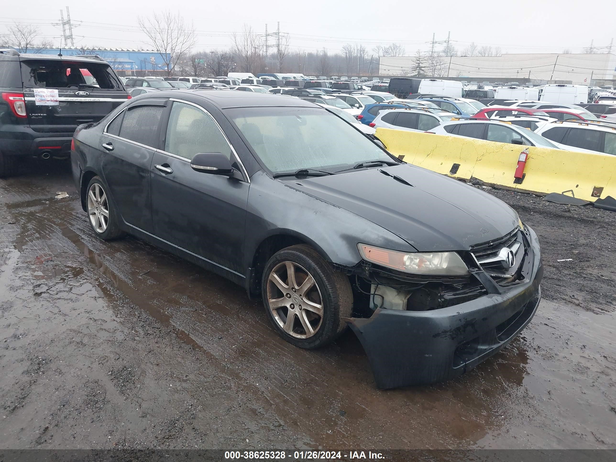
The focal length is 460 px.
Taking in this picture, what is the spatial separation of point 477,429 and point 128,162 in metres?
3.81

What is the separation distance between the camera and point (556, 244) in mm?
5762

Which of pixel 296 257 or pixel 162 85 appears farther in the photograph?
pixel 162 85

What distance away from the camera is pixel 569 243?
5.80 m

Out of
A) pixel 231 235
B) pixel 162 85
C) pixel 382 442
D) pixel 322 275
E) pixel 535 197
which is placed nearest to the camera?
pixel 382 442

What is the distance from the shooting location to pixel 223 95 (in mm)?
4309

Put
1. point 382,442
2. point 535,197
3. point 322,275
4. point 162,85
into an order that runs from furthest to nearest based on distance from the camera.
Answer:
point 162,85 > point 535,197 > point 322,275 > point 382,442

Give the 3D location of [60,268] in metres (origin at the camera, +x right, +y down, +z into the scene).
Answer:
(-2.50, 0.38, 4.64)

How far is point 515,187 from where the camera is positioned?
8344 mm

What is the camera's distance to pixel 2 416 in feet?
8.66

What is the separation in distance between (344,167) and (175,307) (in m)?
1.86

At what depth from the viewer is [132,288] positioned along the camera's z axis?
4262 mm

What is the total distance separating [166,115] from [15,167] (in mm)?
5281

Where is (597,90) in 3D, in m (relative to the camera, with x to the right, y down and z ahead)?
(30.92, -15.07, 49.25)

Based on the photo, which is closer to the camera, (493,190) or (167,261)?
(167,261)

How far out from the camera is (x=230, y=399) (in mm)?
2824

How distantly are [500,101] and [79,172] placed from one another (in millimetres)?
24659

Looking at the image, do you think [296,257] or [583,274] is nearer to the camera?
[296,257]

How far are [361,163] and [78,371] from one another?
269cm

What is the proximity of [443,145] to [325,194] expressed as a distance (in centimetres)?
708

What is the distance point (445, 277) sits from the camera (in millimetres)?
2783

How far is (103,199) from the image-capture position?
5145 millimetres

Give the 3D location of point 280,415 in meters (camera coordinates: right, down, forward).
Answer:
(-0.16, 1.08, 2.70)
